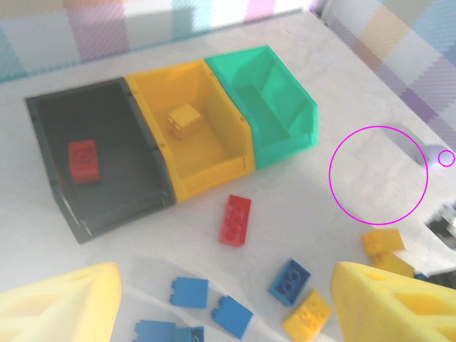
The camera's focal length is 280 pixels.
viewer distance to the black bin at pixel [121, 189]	38 cm
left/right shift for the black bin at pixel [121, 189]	Left 14 cm
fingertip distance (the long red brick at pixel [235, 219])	28 cm
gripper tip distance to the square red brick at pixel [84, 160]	33 cm
